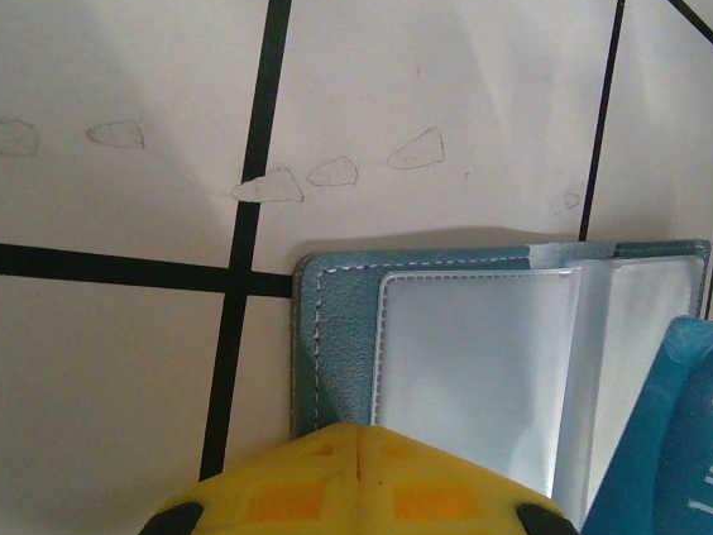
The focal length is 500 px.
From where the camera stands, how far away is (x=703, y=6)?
0.550 ft

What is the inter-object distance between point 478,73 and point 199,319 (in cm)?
7.7

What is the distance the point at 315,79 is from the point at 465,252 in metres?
0.047

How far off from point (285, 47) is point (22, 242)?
4.9 centimetres

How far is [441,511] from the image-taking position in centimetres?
6.8

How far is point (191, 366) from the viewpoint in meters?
0.077

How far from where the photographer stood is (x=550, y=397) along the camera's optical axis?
130 mm

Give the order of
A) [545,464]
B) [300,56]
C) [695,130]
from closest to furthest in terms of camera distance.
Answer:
[300,56], [545,464], [695,130]

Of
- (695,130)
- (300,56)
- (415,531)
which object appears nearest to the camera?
(415,531)

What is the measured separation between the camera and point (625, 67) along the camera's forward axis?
0.469ft

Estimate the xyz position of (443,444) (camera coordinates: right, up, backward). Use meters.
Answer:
(0.019, -0.038, -0.108)

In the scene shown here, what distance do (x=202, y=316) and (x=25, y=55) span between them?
42 millimetres

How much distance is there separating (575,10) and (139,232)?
11.8cm

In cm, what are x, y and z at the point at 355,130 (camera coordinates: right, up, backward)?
(0.0, 2.5, -9.1)

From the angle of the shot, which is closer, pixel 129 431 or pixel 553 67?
pixel 129 431

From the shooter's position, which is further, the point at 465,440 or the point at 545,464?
the point at 545,464

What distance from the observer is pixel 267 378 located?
0.086 meters

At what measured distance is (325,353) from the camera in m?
0.089

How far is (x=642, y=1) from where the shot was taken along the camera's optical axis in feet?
0.474

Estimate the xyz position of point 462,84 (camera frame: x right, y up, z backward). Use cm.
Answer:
(2.2, 3.8, -10.5)

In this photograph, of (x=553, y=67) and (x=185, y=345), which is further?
(x=553, y=67)

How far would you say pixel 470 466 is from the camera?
75mm

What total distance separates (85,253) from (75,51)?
26mm
